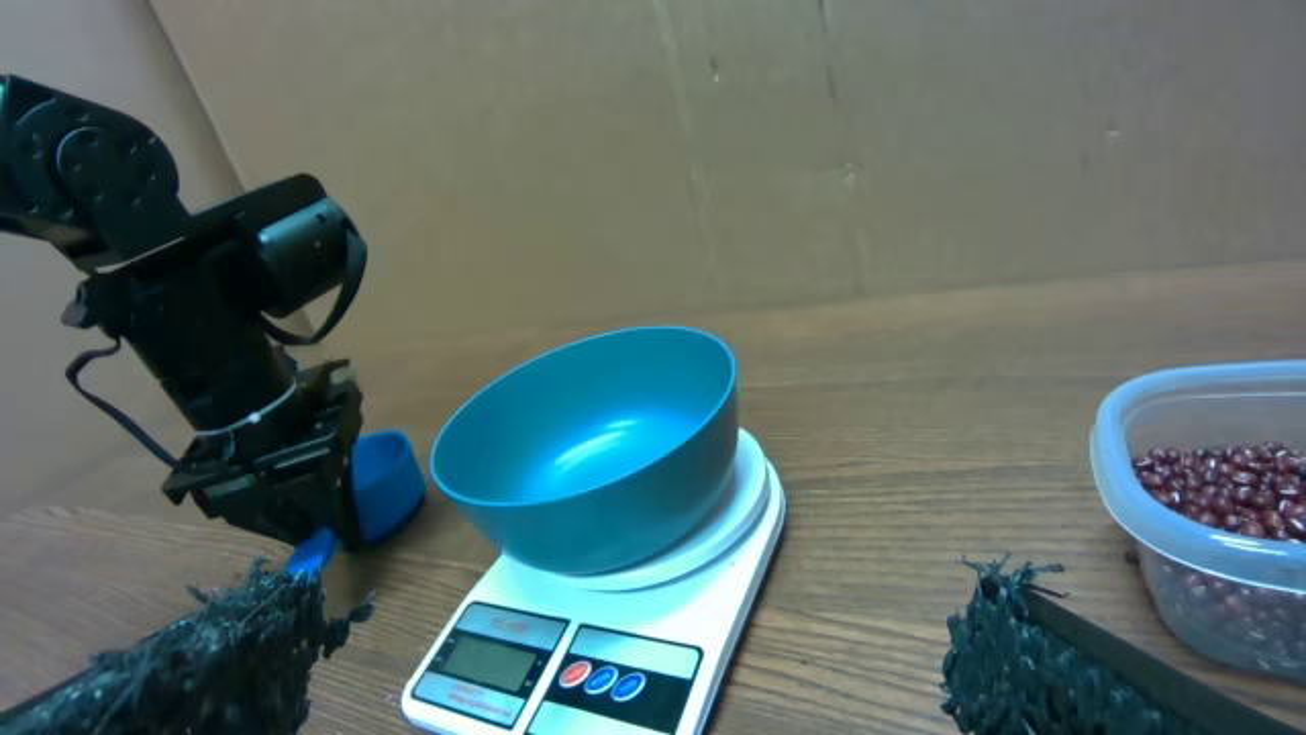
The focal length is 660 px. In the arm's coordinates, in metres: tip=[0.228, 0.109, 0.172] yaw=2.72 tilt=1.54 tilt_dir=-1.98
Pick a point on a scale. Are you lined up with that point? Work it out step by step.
Scale: at (592, 654)
Going straight down, the gripper lands: below the image
Offset right in the image ≈ -0.076 m
Offset up in the image ≈ 0.146 m
Image right, in the arm's axes = (cos(yaw), sin(yaw)) = (cos(2.72), sin(2.72)) = (-0.912, 0.409)
Image up, in the arm's axes = (-sin(yaw), cos(yaw)) = (-0.409, -0.912)
Move = offset right × image right + offset up × image up = -0.076 × (-0.912, 0.409) + 0.146 × (-0.409, -0.912) = (0.010, -0.164) m
Target = tip + move = (0.228, 0.109) + (0.010, -0.164) = (0.238, -0.055) m
Length of the move = √(0.010² + (-0.164)²) = 0.164 m
Lined up (within 0.02 m)? 0.164 ≥ 0.02, so no
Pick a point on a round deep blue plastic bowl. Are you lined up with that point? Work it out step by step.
Round deep blue plastic bowl: at (582, 456)
Going straight down, the gripper lands: below the image
Offset right in the image ≈ -0.087 m
Offset up in the image ≈ 0.280 m
Image right, in the arm's axes = (cos(yaw), sin(yaw)) = (cos(2.72), sin(2.72)) = (-0.912, 0.409)
Image up, in the arm's axes = (-sin(yaw), cos(yaw)) = (-0.409, -0.912)
Move = offset right × image right + offset up × image up = -0.087 × (-0.912, 0.409) + 0.280 × (-0.409, -0.912) = (-0.035, -0.291) m
Target = tip + move = (0.228, 0.109) + (-0.035, -0.291) = (0.193, -0.182) m
Length of the move = √((-0.035)² + (-0.291)²) = 0.293 m
Lined up (within 0.02 m)? 0.293 ≥ 0.02, so no
